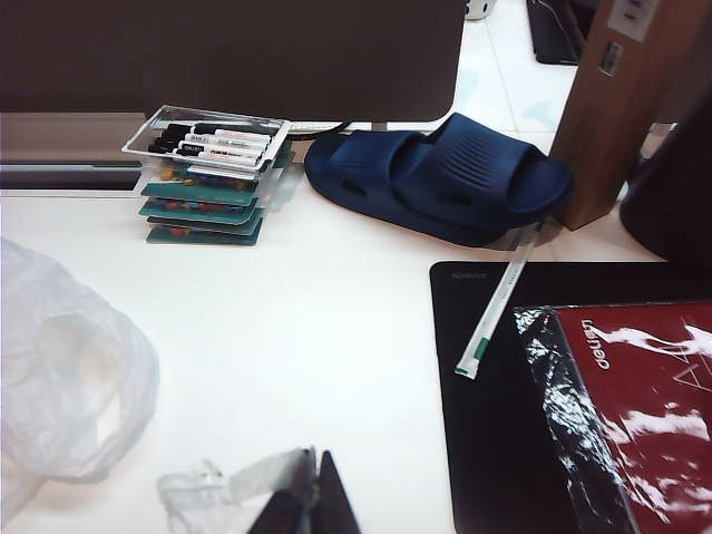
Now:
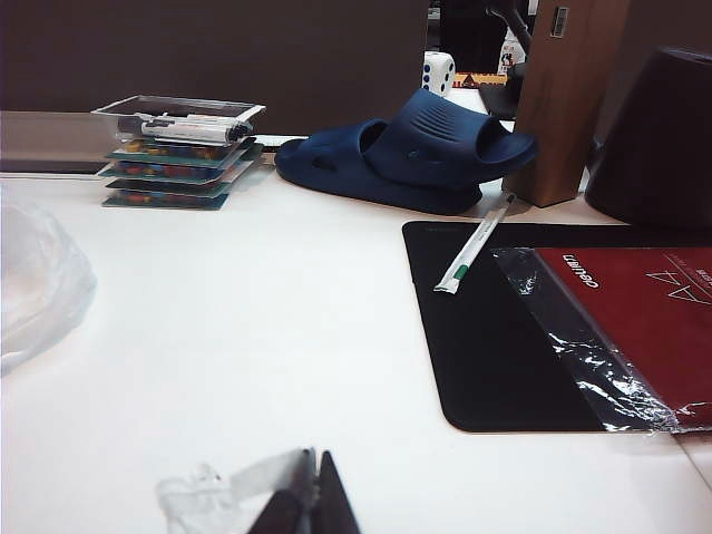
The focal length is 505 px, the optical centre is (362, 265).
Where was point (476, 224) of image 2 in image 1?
[502, 267]
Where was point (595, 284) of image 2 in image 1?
[606, 365]
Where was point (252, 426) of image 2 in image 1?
out of view
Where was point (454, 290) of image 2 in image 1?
[473, 374]
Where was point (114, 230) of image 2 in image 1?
[163, 280]
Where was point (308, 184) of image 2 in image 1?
[338, 201]
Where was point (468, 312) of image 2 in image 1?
[485, 400]
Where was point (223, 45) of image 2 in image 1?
[243, 36]
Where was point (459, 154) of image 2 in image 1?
[489, 200]
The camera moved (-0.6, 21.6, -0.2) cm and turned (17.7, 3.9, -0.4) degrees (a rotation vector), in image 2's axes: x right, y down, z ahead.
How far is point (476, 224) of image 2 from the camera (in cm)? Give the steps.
In image 1: (502, 267)
Lens distortion: small
With the camera's turn undone = (502, 267) rotated by (-17.7, -3.9, 0.4) degrees = (471, 428)
Parallax in y = 428 - 224 = 204 px
Pixels from centre = 428 - 265 = 163 px
Depth = (focal length × move down - pixels from centre × move ahead) / parallax = (505 × 21.6 - 163 × (-0.2)) / 204 = (10908 - (-32.6)) / 204 = 10940.6 / 204 = 53.6 cm
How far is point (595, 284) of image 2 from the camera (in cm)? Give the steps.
In image 1: (606, 365)
Lens distortion: small
With the camera's turn undone = (606, 365) rotated by (-17.7, -3.9, 0.4) degrees = (589, 539)
Parallax in y = 539 - 284 = 255 px
Pixels from centre = 539 - 265 = 274 px
Depth = (focal length × move down - pixels from centre × move ahead) / parallax = (505 × 21.6 - 274 × (-0.2)) / 255 = (10908 - (-54.8)) / 255 = 10962.8 / 255 = 43.0 cm
